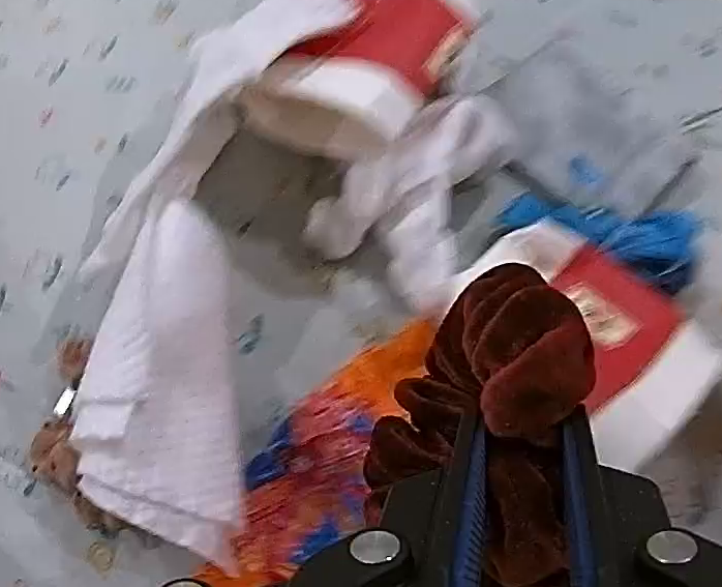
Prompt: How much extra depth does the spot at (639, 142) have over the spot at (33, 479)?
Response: 1.6 inches

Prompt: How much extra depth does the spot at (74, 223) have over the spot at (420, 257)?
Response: 2.1 inches

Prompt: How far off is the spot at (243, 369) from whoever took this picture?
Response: 9.3 inches

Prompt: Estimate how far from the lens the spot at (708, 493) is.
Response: 7.9 inches

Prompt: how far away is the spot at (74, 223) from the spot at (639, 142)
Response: 10.1 inches

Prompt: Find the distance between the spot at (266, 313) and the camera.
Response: 9.6 inches

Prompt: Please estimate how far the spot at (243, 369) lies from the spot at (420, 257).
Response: 3.1 inches

